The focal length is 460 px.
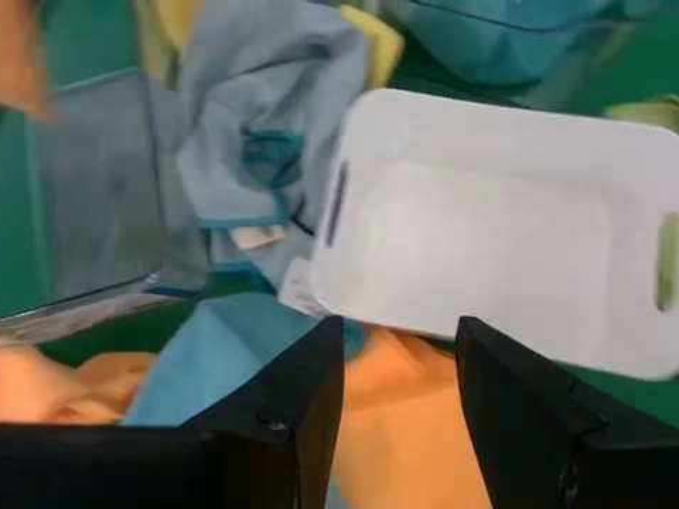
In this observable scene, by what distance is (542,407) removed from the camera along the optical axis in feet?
0.209

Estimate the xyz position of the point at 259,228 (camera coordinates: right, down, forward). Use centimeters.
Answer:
(-5.2, -1.7, 29.9)

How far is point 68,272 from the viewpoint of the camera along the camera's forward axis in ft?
1.159

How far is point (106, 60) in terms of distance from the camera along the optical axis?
395 mm

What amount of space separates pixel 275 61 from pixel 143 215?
0.527 feet

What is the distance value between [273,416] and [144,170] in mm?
350

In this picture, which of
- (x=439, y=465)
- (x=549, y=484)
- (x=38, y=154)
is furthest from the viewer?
(x=38, y=154)

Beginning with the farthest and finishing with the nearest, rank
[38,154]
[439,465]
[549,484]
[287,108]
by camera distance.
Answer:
[38,154], [287,108], [439,465], [549,484]

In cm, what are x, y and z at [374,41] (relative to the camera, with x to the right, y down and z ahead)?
(2.3, -14.1, 30.4)

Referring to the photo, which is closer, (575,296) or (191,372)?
(191,372)

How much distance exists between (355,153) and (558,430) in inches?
9.61

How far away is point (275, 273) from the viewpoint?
30.9 cm

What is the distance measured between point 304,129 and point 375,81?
0.219 ft

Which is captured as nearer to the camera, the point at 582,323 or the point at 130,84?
the point at 582,323

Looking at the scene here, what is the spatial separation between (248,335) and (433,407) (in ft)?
0.385

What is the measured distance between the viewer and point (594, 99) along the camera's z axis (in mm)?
340

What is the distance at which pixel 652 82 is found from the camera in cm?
33.9

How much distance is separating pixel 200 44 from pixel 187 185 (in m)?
0.091

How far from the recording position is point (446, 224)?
324 millimetres

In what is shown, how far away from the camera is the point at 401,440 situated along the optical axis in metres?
0.255

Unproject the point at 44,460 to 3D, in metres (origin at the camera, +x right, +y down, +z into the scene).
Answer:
(-0.023, 0.016, 0.036)

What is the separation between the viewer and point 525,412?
6.9cm

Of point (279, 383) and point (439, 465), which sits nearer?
point (279, 383)
